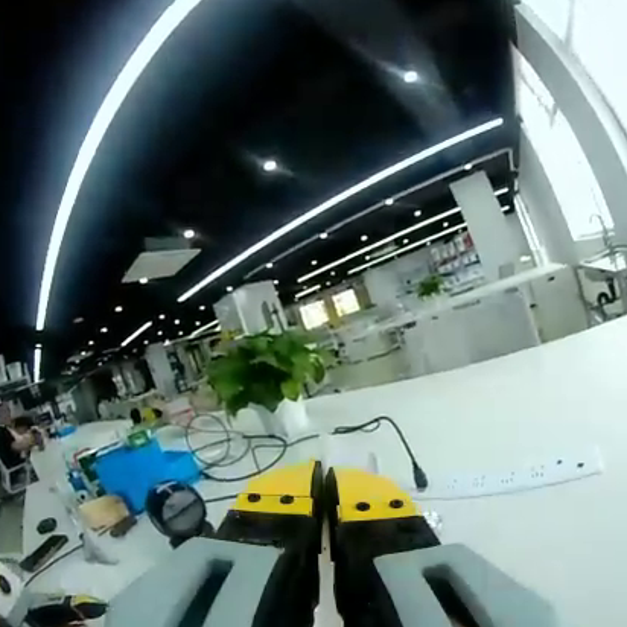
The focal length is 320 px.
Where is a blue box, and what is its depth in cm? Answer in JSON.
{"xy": [130, 472], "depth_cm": 53.0}
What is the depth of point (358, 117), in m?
2.891
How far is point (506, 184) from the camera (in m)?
5.080
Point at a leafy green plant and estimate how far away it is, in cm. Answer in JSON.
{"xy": [265, 370], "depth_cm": 81.9}
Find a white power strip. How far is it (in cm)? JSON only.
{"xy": [559, 469], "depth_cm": 30.1}
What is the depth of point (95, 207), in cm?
245.7
